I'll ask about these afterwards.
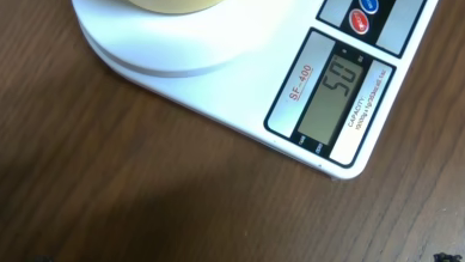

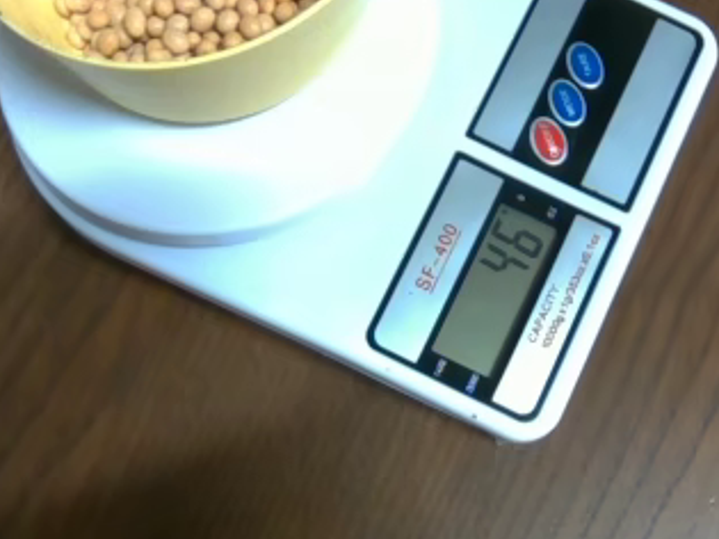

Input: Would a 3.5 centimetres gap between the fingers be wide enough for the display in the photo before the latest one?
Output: yes
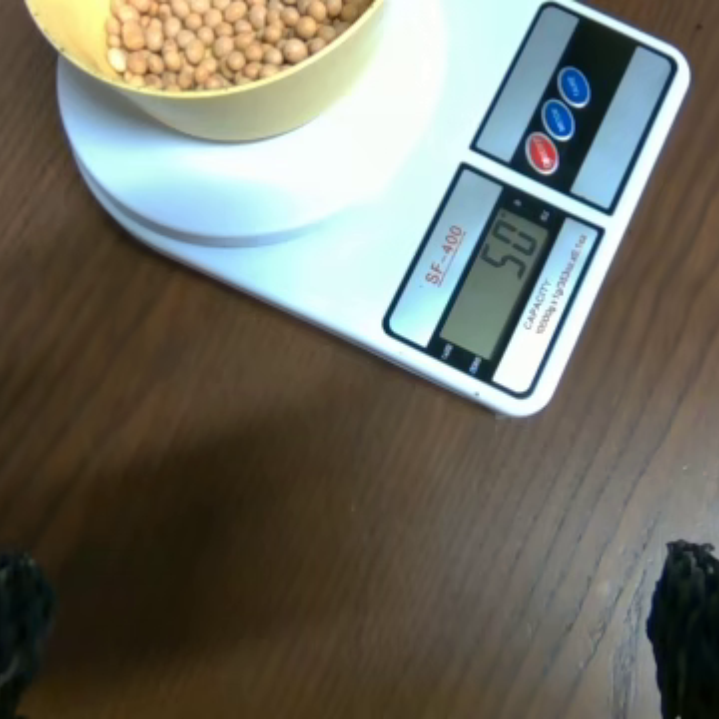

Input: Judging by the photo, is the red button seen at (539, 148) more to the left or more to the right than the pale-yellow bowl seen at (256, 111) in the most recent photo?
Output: right
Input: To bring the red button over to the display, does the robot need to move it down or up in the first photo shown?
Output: down
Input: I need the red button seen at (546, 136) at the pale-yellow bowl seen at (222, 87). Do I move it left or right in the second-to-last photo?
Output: left
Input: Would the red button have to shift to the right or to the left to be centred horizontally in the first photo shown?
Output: left
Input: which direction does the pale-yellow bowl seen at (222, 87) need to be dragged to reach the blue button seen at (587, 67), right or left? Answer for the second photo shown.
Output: right
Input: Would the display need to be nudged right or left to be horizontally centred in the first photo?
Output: left
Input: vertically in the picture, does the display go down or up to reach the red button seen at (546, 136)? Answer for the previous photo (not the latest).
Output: up
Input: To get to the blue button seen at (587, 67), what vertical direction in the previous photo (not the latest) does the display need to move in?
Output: up
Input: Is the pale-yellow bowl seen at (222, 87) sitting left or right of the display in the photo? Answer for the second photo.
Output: left
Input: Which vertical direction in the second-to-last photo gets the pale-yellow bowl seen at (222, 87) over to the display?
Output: down
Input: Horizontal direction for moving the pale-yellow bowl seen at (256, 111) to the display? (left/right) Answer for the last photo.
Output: right
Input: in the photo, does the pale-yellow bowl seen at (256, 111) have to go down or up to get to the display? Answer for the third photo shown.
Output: down
